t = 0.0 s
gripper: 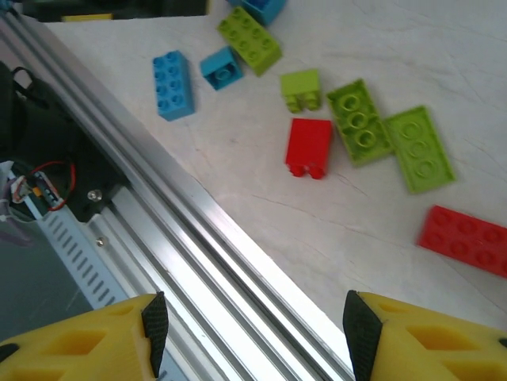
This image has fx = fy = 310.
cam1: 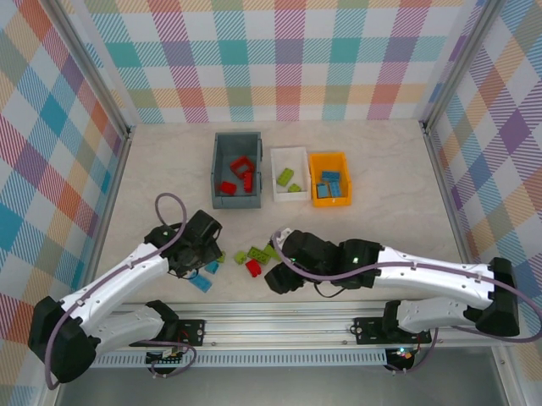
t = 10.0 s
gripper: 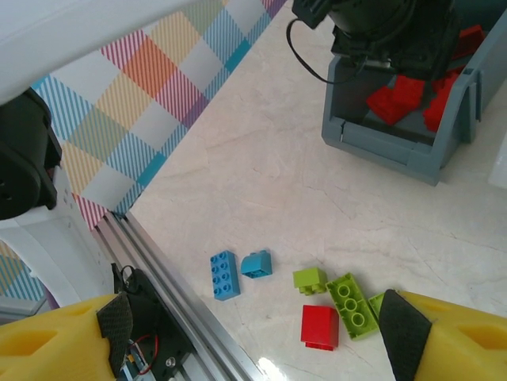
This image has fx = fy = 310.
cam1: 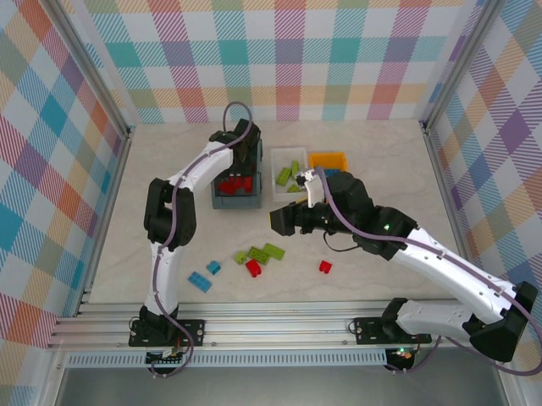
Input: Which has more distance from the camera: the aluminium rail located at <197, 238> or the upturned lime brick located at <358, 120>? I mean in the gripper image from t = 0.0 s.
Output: aluminium rail
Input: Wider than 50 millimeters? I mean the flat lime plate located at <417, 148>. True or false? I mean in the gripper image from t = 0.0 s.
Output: False
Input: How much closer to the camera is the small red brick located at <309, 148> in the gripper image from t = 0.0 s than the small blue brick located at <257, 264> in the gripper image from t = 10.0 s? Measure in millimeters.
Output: 163
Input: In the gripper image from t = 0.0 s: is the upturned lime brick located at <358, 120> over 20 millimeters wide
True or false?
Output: True
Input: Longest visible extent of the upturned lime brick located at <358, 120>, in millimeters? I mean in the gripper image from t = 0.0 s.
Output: 65
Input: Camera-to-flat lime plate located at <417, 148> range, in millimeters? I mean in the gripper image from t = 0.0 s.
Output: 239
